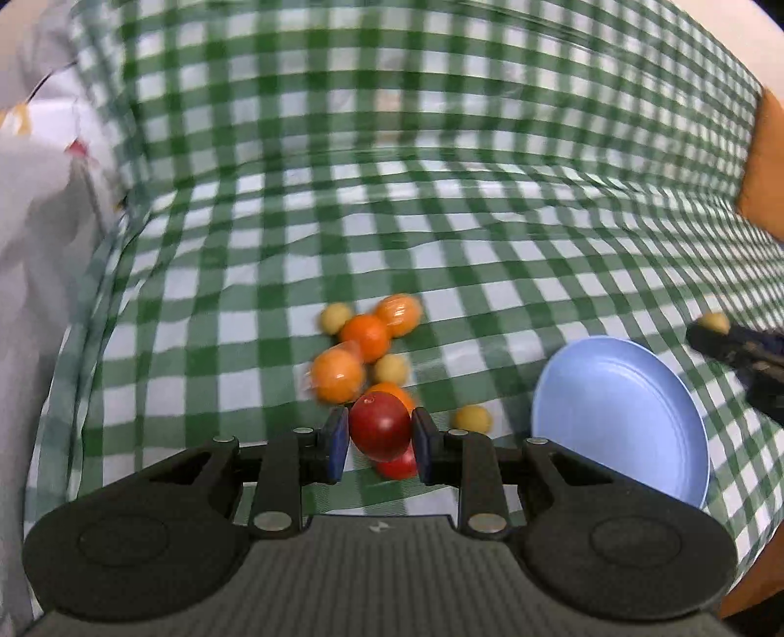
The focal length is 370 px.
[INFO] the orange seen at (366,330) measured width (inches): 1
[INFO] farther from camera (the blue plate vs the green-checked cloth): green-checked cloth
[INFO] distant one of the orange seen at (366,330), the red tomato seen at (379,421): orange
